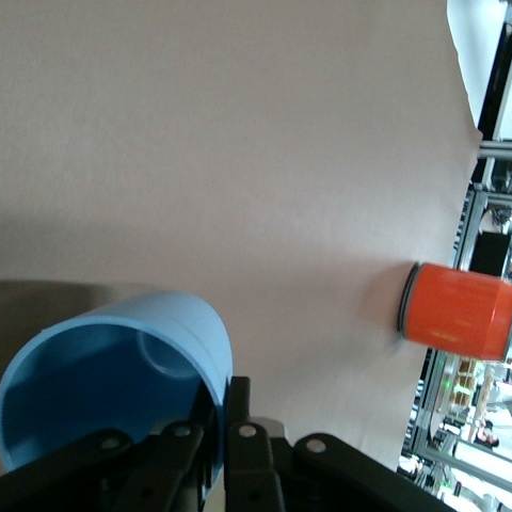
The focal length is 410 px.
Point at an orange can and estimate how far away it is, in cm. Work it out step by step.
Pixel: (457, 312)
Edge pixels: (448, 351), (468, 272)
Span in pixels = √((468 - 448)² + (351 - 272)²) = 81 px
True span ≈ 17.3 cm
Distance from the camera = focal length · true span / span in pixels = 410 · 17.3 / 81 = 87.6 cm
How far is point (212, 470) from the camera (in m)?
0.14
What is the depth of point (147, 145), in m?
0.25
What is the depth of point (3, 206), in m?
0.19
